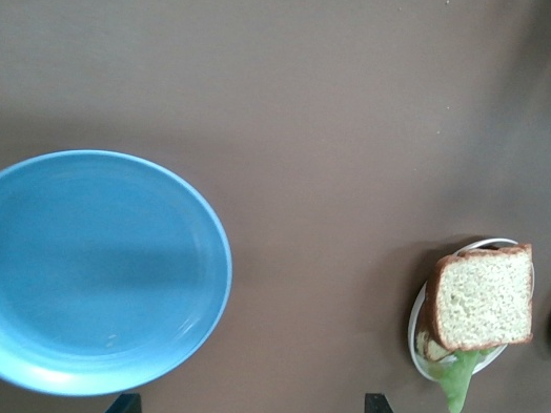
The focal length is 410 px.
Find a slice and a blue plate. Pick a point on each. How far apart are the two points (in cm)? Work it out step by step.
Slice: pixel (478, 290), depth ~ 43.1 cm
Blue plate: pixel (85, 262), depth ~ 31.1 cm
Offset across the image ~ 36.2 cm
Depth offset = 43.1 - 31.1 = 12.0 cm
Total distance = sqrt(offset across the image**2 + depth offset**2) = sqrt(36.2**2 + 12.0**2) = 38.1 cm
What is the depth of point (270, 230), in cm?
37.0
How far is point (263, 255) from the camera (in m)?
0.377
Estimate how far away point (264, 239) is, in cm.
37.0
